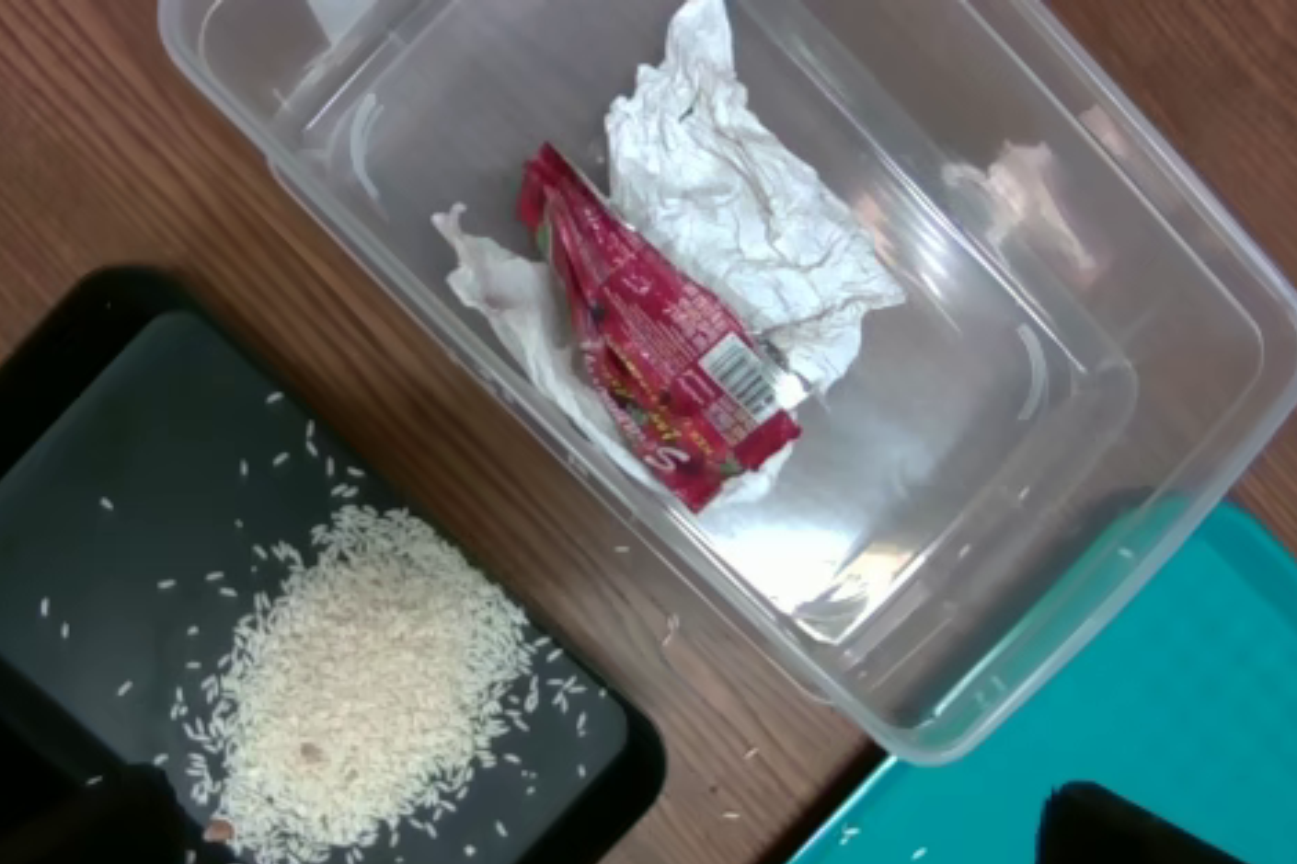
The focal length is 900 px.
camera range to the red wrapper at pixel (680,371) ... 12.4in.
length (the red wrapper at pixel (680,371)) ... 5.1in.
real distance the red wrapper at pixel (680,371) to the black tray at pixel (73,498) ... 9.2in.
